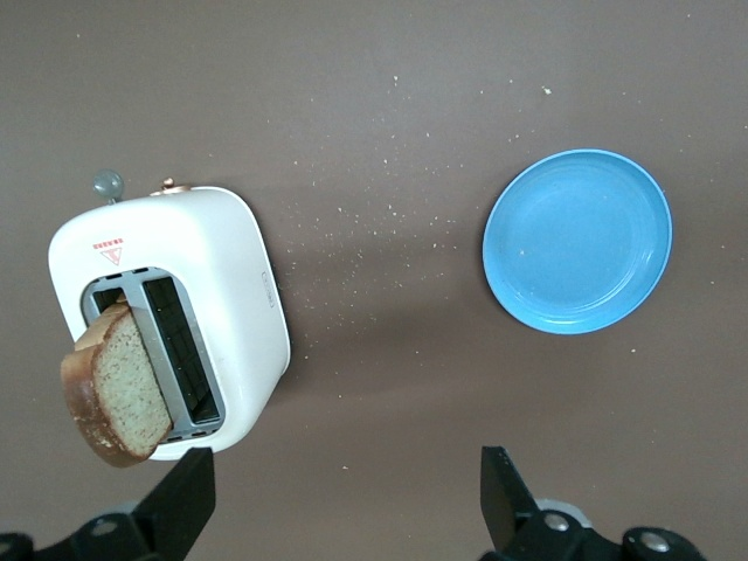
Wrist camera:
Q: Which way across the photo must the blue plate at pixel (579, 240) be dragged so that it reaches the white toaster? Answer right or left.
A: left
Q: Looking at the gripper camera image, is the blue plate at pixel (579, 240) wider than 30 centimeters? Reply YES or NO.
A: NO.
